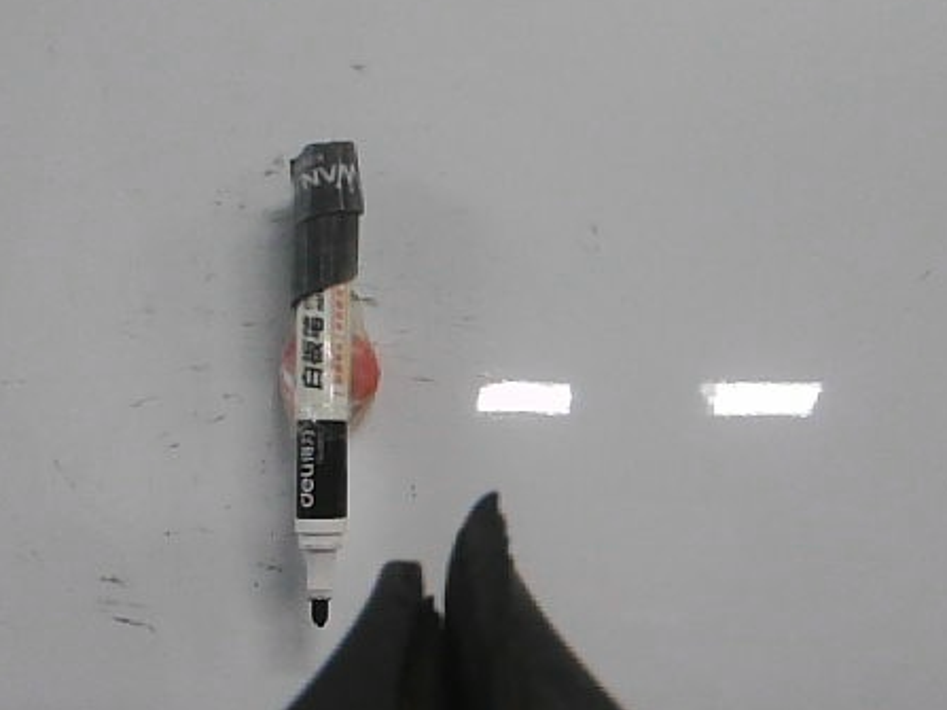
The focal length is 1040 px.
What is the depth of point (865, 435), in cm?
33.0
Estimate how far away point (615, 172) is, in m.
0.33
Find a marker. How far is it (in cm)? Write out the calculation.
Location: (327, 183)
Edges: (325, 143), (330, 602)
Span in pixels = √((330 - 325)² + (602 - 143)²) = 459 px
Actual span ≈ 13.2 cm
Distance = focal length · actual span / span in pixels = 1040 · 13.2 / 459 = 29.9 cm
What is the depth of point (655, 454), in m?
0.33
